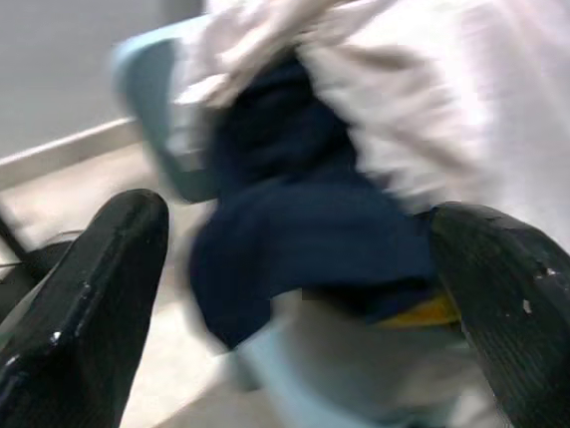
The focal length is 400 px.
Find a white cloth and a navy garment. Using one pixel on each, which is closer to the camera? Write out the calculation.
White cloth: at (447, 53), depth ≈ 19.7 cm
Navy garment: at (300, 220), depth ≈ 22.3 cm
Comparison: 19.7 < 22.3
Closer to the camera: white cloth
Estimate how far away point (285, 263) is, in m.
0.22
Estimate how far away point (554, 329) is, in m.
0.06
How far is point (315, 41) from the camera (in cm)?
24.8
